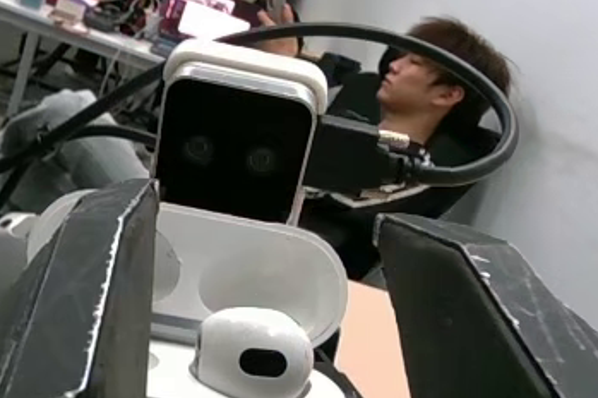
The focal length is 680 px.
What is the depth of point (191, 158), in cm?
18.3
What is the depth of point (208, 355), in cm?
11.7
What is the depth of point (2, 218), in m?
0.28
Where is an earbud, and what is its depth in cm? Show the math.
Pixel: (256, 357)
Edge pixels: (198, 344), (312, 366)
Apparent span = √((312 − 198)² + (366 − 344)²) = 116 px
Real span ≈ 2.0 cm
Distance = focal length × real span / apparent span = 680 × 2.0 / 116 = 11.7 cm
